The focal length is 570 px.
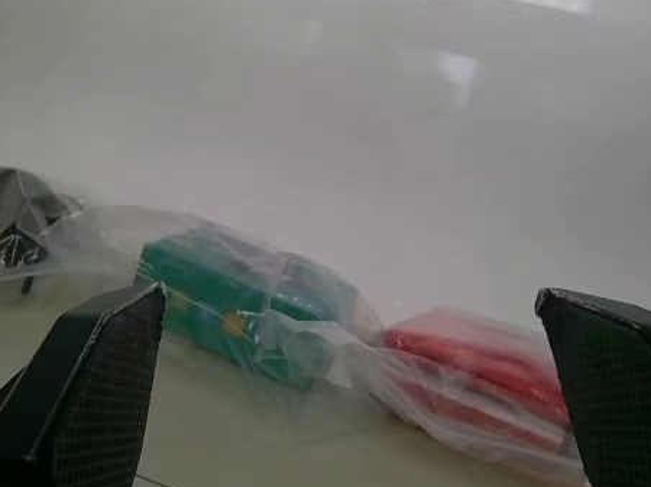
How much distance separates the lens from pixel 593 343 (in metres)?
0.09

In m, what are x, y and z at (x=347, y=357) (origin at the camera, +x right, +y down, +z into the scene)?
(0.017, 0.087, 0.432)

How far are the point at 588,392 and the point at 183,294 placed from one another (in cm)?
40.6

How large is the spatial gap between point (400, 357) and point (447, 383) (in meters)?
0.04

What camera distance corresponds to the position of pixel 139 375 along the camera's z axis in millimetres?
84

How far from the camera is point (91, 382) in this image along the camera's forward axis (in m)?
0.07

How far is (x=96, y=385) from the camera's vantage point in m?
0.07

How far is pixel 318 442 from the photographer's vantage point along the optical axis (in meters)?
0.40

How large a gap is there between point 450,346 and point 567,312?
39.1 cm

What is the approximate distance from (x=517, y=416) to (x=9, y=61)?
805mm

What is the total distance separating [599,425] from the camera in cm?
8.6

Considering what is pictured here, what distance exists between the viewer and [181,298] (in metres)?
0.46

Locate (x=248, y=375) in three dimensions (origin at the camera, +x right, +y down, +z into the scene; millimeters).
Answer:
(-61, 104, 441)

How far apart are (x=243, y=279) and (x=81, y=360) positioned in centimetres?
40.6

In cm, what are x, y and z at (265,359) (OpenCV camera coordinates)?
(-4.6, 8.9, 43.2)

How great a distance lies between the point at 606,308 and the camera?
9.0 cm

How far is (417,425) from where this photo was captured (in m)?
0.46
